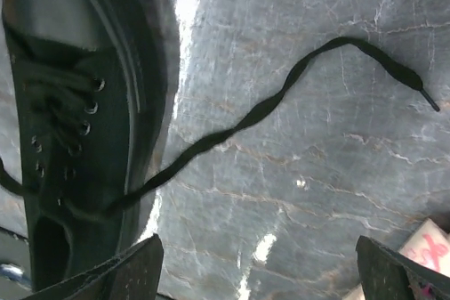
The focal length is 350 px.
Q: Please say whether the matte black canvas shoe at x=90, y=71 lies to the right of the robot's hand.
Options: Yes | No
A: No
